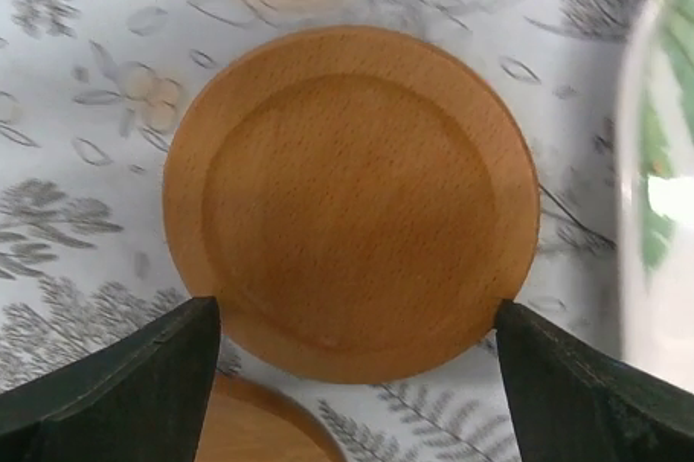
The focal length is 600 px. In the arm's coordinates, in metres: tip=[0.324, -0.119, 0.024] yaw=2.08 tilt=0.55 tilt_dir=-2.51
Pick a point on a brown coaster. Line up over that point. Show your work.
Brown coaster: pixel (350, 198)
Spot straight below the gripper: (357, 314)
Error right in the image ~ -0.002 m
Error up in the image ~ 0.030 m
Image right, in the arm's axes = (cos(yaw), sin(yaw)) = (cos(2.08), sin(2.08)) = (-0.487, 0.873)
Image up, in the arm's axes = (-sin(yaw), cos(yaw)) = (-0.873, -0.487)
Move = error right * image right + error up * image up = -0.002 * (-0.487, 0.873) + 0.030 * (-0.873, -0.487) = (-0.025, -0.016) m
Target = tip + move = (0.324, -0.119) + (-0.025, -0.016) = (0.299, -0.135) m
Length of the move = sqrt((-0.025)**2 + (-0.016)**2) = 0.030 m
Lined up before moving (within 0.02 m)? 0.030 >= 0.02, so no
